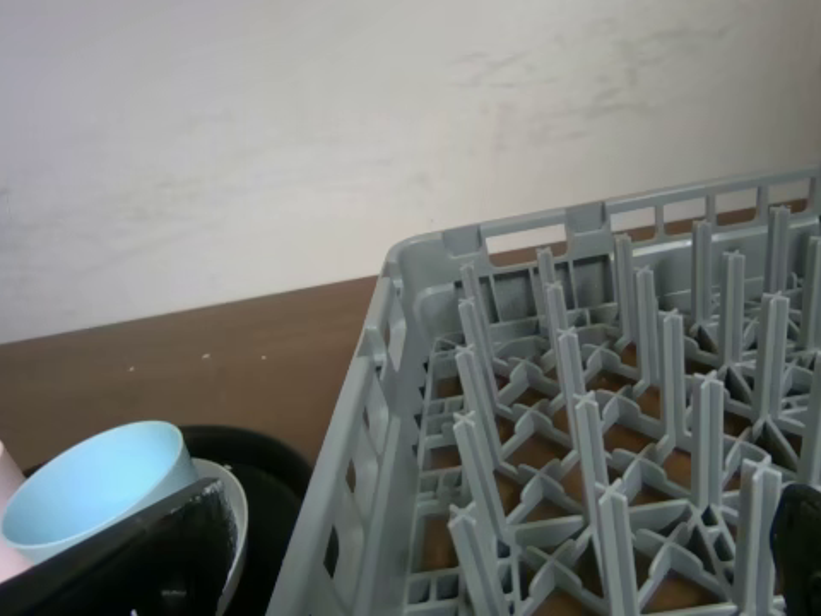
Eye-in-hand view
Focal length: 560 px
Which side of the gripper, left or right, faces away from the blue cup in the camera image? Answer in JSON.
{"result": "right"}

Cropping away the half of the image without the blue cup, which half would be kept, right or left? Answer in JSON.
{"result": "left"}

